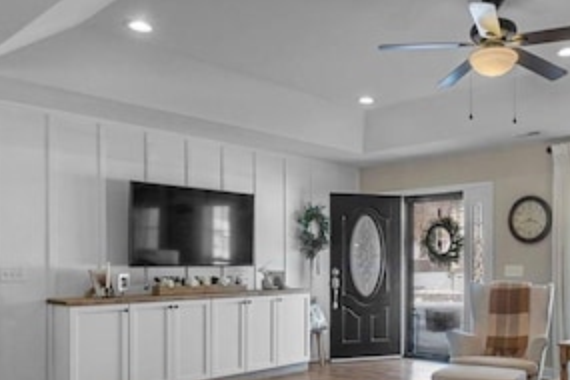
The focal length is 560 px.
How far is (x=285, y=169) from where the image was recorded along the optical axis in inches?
275

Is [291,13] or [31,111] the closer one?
[291,13]

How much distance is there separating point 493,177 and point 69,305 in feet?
14.3

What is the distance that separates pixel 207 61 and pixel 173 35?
1.90ft

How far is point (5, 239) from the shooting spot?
5.26 meters

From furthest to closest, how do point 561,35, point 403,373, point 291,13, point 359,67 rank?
point 403,373
point 359,67
point 291,13
point 561,35

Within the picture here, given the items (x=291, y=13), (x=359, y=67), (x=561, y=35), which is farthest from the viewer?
(x=359, y=67)

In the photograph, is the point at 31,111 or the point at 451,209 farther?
the point at 451,209

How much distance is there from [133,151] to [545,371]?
471 cm

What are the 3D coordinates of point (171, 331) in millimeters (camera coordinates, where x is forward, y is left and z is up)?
(5452, 997, -1327)

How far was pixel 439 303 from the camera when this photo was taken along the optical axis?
22.4 ft

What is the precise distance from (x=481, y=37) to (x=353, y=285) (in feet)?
14.9

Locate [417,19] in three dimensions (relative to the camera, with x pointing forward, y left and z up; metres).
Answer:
(3.66, -0.88, 1.10)

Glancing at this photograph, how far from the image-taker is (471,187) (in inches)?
248

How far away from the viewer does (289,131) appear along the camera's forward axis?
5989mm

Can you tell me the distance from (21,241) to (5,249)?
131 millimetres

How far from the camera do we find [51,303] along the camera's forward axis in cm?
528

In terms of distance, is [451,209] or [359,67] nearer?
[359,67]

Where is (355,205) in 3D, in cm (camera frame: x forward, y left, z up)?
(718, -93, -20)

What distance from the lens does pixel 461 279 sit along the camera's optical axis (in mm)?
6566

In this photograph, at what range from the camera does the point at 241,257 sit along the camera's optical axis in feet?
20.8

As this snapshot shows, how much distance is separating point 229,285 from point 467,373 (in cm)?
317

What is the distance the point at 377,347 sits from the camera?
692cm
